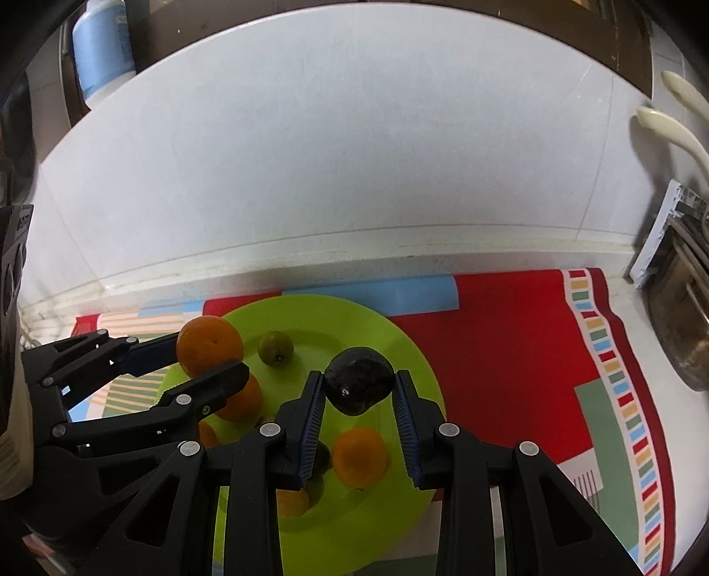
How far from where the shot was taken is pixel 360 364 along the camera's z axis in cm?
11.0

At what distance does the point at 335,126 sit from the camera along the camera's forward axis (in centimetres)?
15.5

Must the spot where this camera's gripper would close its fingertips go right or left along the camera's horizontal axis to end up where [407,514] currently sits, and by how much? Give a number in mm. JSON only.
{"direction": "right", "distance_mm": 26}

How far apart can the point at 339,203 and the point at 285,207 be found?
0.140 ft

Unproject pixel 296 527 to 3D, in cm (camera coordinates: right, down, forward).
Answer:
(-3.7, 13.1, 11.9)

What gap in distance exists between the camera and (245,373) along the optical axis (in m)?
0.136

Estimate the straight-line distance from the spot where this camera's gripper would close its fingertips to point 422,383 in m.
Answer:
0.059

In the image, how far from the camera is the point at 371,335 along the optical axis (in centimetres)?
20.1

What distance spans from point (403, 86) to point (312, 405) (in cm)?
18.8

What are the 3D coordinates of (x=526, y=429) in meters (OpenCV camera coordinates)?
(0.119, 0.088, 0.152)

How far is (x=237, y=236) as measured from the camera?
21.7cm

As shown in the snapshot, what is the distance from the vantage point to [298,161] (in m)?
0.173

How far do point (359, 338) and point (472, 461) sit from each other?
146mm

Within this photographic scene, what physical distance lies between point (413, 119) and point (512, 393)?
0.207m

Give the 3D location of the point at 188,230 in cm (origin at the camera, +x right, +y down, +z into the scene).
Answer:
(-15.4, -6.8, 20.5)

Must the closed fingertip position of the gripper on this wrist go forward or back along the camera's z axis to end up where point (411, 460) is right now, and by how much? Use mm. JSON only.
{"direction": "back", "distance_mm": 57}

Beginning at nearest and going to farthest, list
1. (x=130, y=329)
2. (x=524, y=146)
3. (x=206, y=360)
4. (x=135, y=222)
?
1. (x=206, y=360)
2. (x=524, y=146)
3. (x=135, y=222)
4. (x=130, y=329)

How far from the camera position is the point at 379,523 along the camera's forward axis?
11.4cm

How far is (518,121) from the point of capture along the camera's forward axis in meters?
0.144

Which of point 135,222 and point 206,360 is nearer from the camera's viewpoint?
point 206,360

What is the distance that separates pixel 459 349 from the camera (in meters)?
0.200

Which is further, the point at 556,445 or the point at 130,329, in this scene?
the point at 130,329

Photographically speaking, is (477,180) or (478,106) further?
(477,180)

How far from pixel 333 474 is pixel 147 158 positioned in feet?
0.893

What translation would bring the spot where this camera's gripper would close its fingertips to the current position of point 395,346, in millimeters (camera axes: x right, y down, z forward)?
(25, -7, 61)

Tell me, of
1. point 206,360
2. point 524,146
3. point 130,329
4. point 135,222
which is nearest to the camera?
point 206,360

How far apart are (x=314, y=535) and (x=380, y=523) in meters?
0.039
